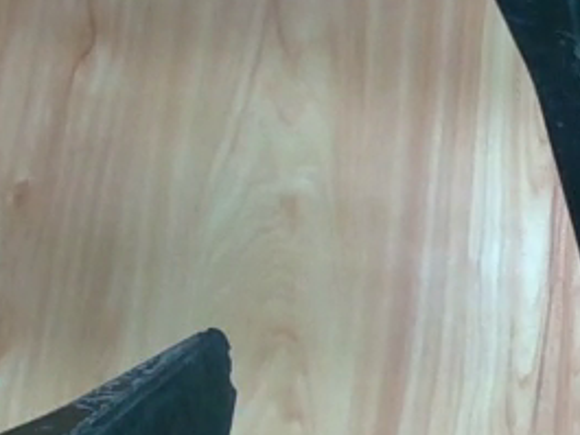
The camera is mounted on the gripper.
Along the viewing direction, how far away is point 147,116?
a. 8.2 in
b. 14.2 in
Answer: b
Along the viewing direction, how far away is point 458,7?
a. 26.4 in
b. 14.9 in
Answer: b
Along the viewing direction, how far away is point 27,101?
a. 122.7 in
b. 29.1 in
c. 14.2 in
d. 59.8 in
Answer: c
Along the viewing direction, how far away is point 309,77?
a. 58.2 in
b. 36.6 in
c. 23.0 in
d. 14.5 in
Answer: d
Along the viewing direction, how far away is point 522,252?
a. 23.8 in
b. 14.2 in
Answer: b
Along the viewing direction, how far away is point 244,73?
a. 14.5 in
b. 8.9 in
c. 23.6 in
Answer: a
